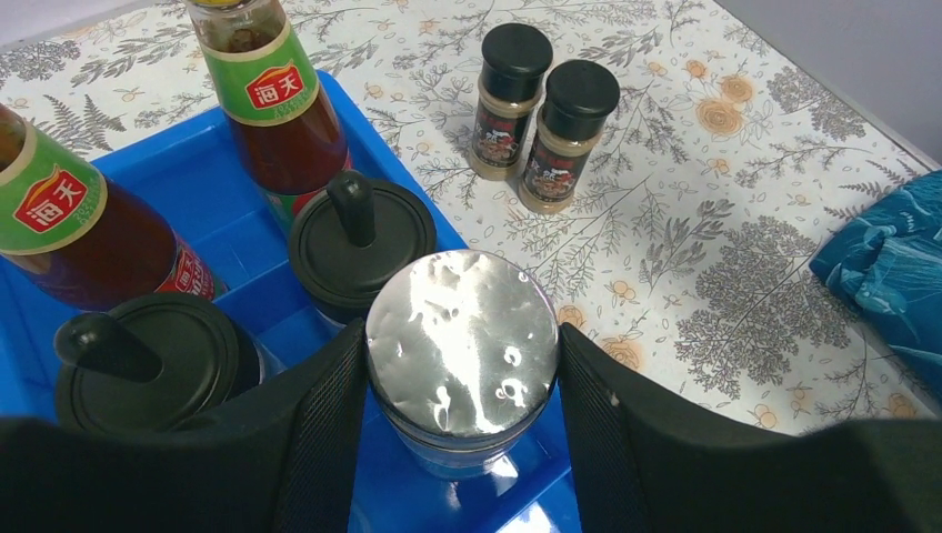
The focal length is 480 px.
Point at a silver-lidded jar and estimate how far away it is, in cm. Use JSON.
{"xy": [462, 360], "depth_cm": 12.3}
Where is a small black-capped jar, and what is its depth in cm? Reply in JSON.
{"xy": [583, 93], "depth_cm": 25.6}
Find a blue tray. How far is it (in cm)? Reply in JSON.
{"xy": [181, 169], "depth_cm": 26.1}
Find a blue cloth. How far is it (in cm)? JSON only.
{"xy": [878, 263], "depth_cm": 31.7}
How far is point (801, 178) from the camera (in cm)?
37.9
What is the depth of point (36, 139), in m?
0.152
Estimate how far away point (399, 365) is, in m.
0.122
